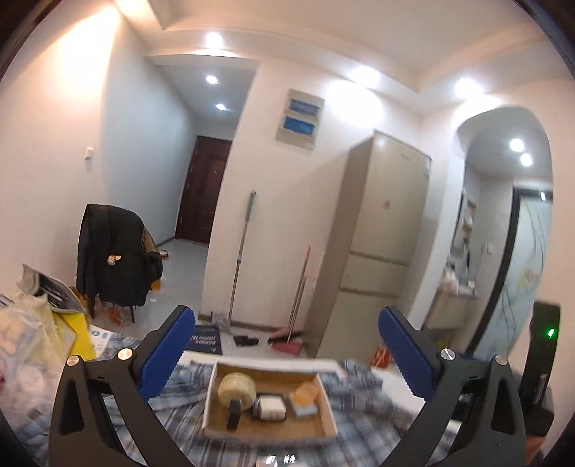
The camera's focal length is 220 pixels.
Question: What's the distance to pixel 248,411 from the camera position, in m? Leave out the unit.
Answer: 0.34

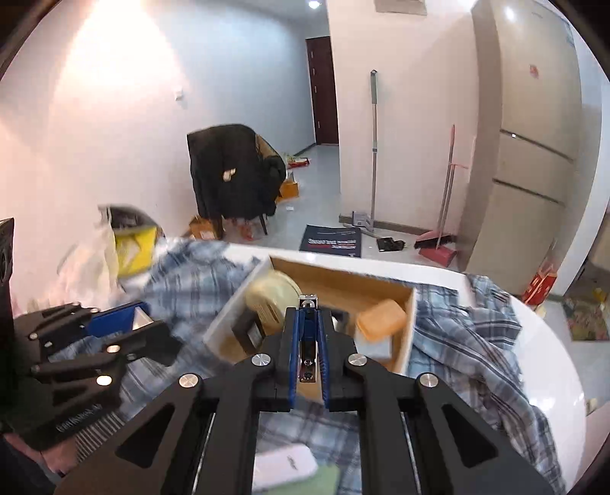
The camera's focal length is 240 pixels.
Question: What's the distance to pixel 209,244 from the camera position, in m? Leave out the unit.
Answer: 0.51

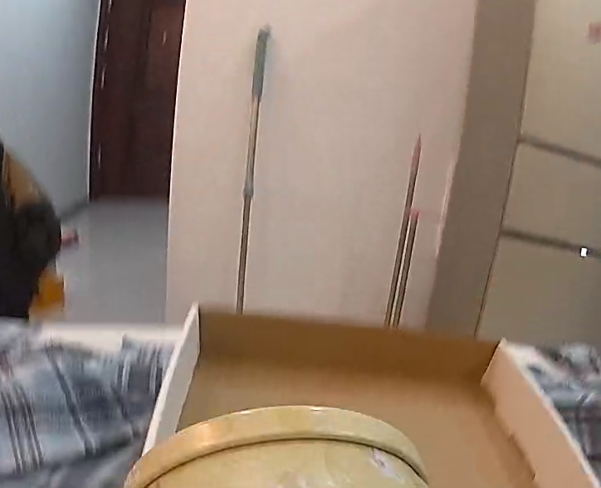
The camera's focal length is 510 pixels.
Question: What's the distance to pixel 98,113 from the camera position, in m? Leave out the unit.
Answer: 4.08

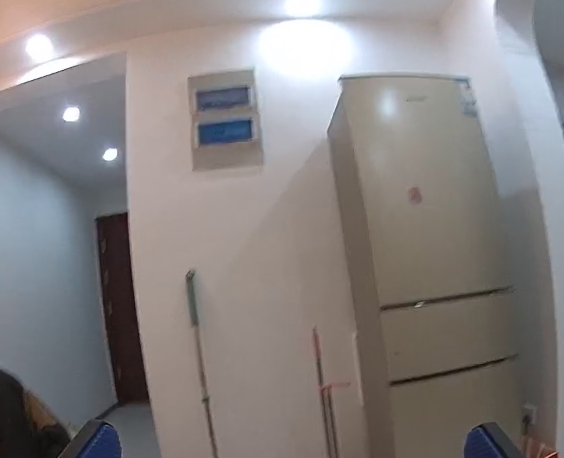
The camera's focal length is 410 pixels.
Question: What's the distance to pixel 382,316 from the camera position, in m? Leave out the unit.
Answer: 1.26

